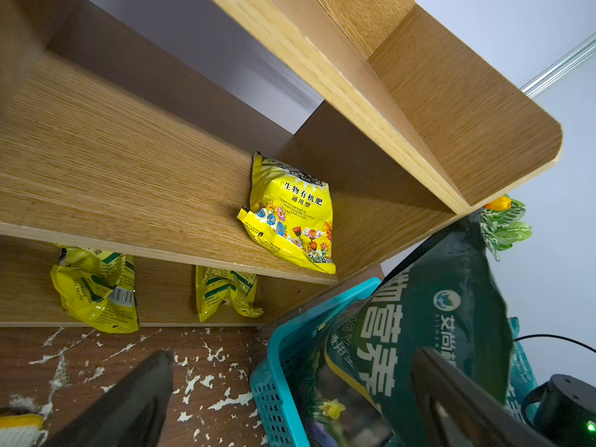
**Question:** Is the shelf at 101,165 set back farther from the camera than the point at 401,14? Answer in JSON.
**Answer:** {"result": false}

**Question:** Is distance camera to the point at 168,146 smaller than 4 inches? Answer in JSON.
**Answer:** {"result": false}

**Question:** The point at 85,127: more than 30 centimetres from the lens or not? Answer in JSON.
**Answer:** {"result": false}

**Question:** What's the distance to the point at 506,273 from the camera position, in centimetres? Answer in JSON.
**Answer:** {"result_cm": 68.8}

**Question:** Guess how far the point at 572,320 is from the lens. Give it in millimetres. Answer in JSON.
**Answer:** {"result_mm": 593}

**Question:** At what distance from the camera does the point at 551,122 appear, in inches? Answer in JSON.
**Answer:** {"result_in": 8.2}

